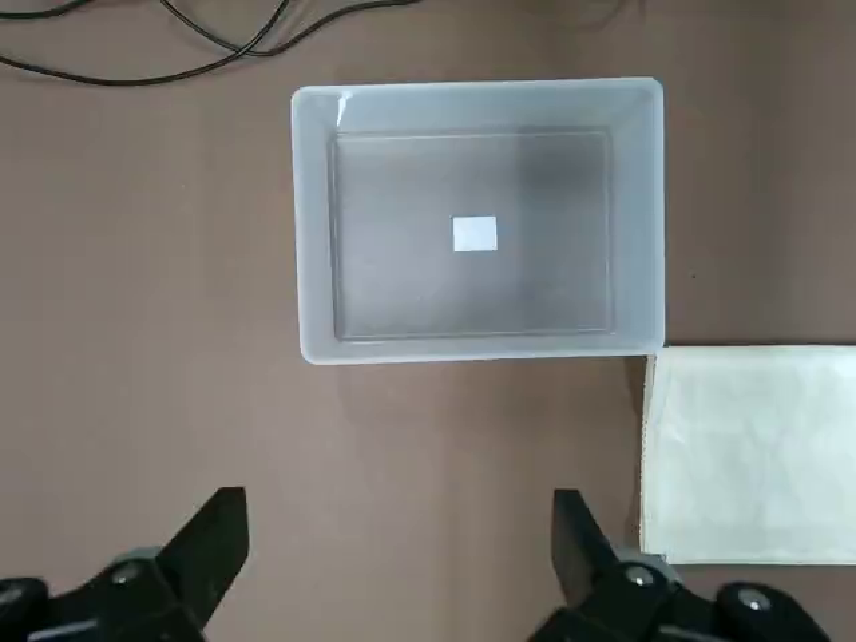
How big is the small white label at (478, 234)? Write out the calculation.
Physical span ≈ 4.7 cm
Edge pixels: (452, 234), (496, 234)
Span in pixels = 496 - 452 = 44 px
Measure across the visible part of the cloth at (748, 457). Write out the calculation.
Physical span ≈ 23.6 cm
Edge pixels: (748, 348), (748, 562)
Span in pixels = 562 - 348 = 214 px
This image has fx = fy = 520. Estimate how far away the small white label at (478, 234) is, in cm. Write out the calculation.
Distance = focal length * physical span / span in pixels = 520 * 4.7 / 44 = 55.5 cm
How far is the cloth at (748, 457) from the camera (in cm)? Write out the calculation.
Distance = focal length * physical span / span in pixels = 520 * 23.6 / 214 = 57.3 cm
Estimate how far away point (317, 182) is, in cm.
50.8
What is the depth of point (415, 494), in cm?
56.8
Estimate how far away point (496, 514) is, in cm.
56.9
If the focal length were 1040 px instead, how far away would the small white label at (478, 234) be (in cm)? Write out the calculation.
Distance = focal length * physical span / span in pixels = 1040 * 4.7 / 44 = 111.1 cm
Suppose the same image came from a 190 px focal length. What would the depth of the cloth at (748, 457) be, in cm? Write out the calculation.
Distance = focal length * physical span / span in pixels = 190 * 23.6 / 214 = 21.0 cm
